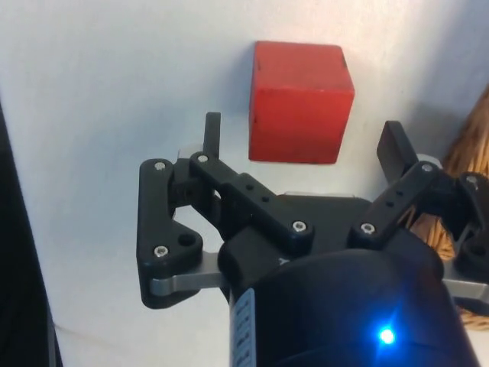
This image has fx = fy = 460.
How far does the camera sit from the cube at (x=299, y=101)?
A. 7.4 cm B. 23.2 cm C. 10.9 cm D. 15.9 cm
B.

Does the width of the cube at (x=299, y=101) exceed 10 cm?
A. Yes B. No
B.

